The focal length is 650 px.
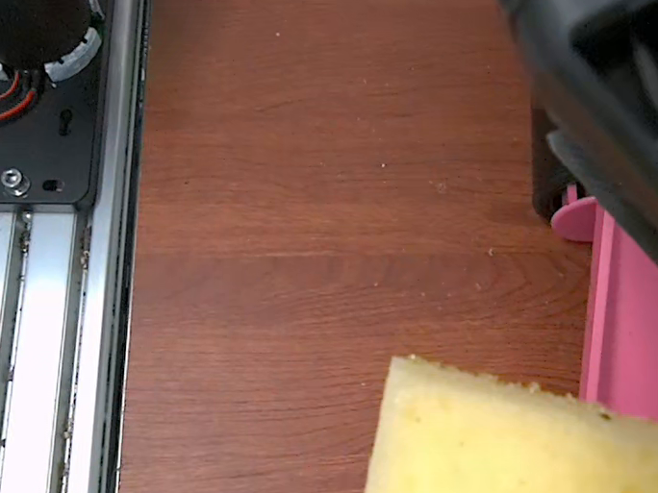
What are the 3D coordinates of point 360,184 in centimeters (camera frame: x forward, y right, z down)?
(37.2, 2.0, -3.0)

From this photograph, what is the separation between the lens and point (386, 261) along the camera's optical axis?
35.6 cm

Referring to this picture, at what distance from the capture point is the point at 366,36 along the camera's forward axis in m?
0.406

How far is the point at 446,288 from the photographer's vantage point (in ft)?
1.146

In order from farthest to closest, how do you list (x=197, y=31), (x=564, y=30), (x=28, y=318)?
1. (x=197, y=31)
2. (x=28, y=318)
3. (x=564, y=30)

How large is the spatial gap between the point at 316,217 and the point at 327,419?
0.104 meters

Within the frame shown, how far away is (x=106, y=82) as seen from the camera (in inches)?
15.64

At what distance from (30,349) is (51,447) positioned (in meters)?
0.048

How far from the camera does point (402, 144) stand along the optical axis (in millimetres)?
381

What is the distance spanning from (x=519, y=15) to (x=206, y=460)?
287mm

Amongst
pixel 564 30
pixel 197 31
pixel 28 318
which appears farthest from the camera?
pixel 197 31

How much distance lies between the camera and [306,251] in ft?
1.178

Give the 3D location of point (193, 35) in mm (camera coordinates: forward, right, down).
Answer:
(407, -73, -110)

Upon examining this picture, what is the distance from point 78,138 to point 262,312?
0.426ft

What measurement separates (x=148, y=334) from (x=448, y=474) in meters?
0.273

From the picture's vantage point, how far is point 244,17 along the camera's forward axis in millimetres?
412

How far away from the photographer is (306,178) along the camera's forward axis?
37.5cm

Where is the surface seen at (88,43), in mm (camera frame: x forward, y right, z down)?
(387, -123, -98)

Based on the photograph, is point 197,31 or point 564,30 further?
point 197,31

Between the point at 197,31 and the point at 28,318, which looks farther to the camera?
the point at 197,31

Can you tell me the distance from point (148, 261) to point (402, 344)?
13.8 centimetres

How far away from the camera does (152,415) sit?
1.079 ft

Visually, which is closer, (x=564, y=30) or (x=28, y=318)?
(x=564, y=30)
